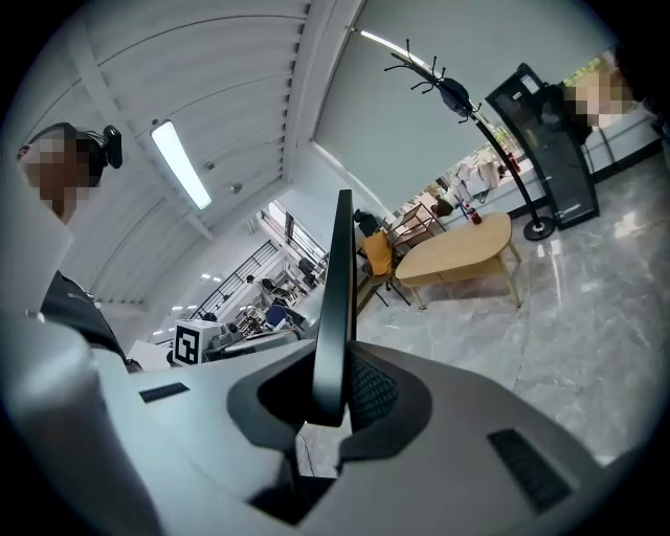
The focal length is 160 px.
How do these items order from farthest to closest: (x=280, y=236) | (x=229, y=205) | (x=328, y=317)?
(x=280, y=236), (x=229, y=205), (x=328, y=317)

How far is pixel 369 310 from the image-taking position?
2.24 meters

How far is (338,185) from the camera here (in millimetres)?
2384

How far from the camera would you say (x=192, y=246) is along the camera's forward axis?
2.18 meters

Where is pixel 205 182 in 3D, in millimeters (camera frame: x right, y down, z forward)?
(-1715, -1087, 1608)

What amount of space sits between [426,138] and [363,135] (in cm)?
80.4

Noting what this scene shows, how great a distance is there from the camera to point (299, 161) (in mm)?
2476

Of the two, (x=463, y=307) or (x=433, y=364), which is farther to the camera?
(x=463, y=307)

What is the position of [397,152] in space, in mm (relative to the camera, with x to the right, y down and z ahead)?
(742, -1364, 1616)

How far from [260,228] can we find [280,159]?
1982mm

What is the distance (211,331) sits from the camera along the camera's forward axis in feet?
0.65

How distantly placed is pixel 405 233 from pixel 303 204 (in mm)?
2360

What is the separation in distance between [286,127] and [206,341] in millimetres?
2884

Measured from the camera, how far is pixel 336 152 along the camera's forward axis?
7.075ft

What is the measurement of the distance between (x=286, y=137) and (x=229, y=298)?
11.532 feet

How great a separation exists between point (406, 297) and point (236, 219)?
2.97 meters

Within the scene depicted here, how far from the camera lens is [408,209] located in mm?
2237

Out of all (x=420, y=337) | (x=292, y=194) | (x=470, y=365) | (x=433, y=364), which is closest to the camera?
(x=433, y=364)

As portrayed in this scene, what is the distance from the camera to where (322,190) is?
8.811 ft

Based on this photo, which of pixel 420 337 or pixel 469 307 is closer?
pixel 469 307

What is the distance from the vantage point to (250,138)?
1.65 metres

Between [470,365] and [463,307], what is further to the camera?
[463,307]

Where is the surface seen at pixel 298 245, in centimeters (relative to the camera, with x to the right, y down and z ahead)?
(-98.1, -52.0, 413.8)
